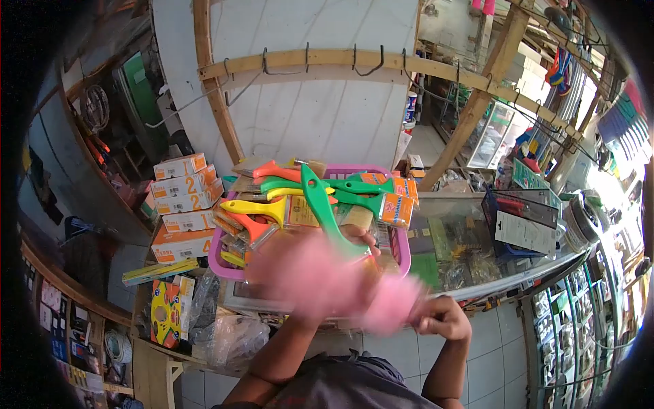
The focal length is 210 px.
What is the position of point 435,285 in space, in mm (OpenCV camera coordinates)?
(344, 269, 652)

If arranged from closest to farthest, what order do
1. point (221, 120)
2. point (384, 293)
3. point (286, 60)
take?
point (384, 293) → point (286, 60) → point (221, 120)

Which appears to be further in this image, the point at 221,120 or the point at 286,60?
the point at 221,120

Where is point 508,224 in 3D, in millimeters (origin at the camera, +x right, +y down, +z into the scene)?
(501, 45, 464)

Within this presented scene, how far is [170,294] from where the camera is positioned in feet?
1.351

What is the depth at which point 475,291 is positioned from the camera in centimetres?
47.2

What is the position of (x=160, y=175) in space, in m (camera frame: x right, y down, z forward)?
(-0.610, -0.114, 0.519)

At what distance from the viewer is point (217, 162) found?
0.651 metres

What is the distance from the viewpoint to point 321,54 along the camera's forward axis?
35.8 cm

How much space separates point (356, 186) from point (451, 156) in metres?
0.401

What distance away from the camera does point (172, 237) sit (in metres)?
0.513

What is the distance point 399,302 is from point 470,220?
28.22 inches

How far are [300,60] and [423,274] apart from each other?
28.58 inches

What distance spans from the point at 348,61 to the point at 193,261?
2.275ft

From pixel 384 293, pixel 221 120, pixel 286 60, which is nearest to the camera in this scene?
pixel 384 293

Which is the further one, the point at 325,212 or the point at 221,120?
the point at 221,120

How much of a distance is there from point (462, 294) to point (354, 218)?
39.0cm

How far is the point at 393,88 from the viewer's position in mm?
455

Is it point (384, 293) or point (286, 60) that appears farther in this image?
point (286, 60)

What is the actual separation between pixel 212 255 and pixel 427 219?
0.742 m

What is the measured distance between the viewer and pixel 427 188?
780 millimetres

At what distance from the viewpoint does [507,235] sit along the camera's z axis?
456 millimetres

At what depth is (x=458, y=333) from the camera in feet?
0.876
